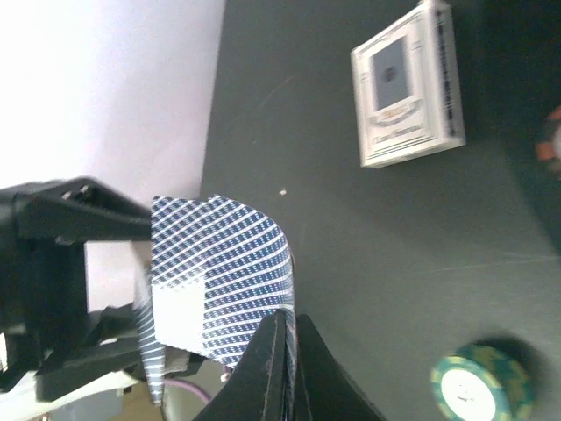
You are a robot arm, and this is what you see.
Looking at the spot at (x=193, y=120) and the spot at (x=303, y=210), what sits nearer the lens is the spot at (x=303, y=210).
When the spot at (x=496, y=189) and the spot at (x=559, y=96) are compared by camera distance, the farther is the spot at (x=496, y=189).
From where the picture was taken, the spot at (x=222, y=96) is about 0.512 m away.
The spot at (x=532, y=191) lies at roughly 0.173 m from the camera.
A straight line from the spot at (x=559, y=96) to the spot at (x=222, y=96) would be 0.427 m long.
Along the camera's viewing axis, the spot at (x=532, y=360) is 0.176 m out.
